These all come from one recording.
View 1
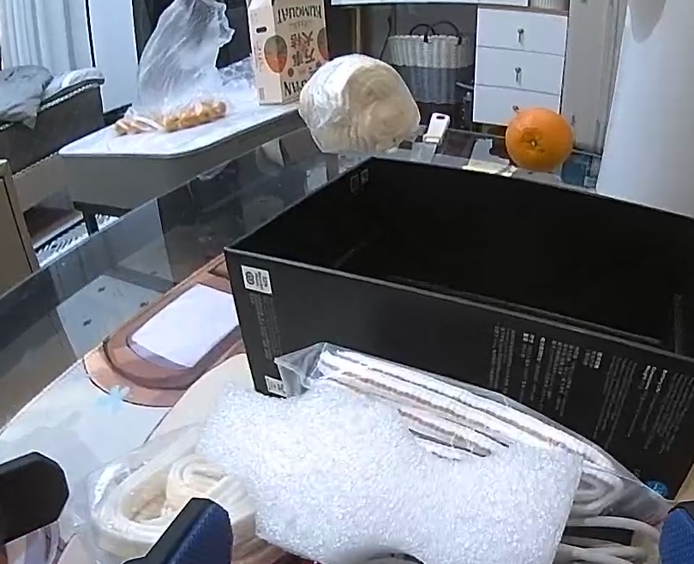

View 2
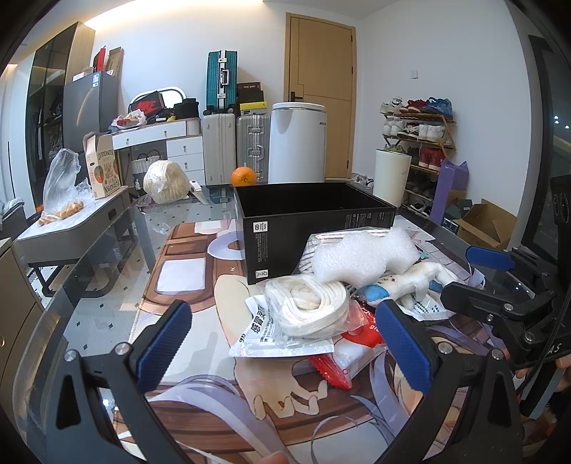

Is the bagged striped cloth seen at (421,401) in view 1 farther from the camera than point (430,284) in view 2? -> no
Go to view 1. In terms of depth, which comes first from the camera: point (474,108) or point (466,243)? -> point (466,243)
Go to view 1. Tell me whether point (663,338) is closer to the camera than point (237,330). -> yes
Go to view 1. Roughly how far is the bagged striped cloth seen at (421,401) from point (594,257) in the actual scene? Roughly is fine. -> 15 cm
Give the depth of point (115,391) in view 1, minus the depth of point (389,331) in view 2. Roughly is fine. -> 15 cm
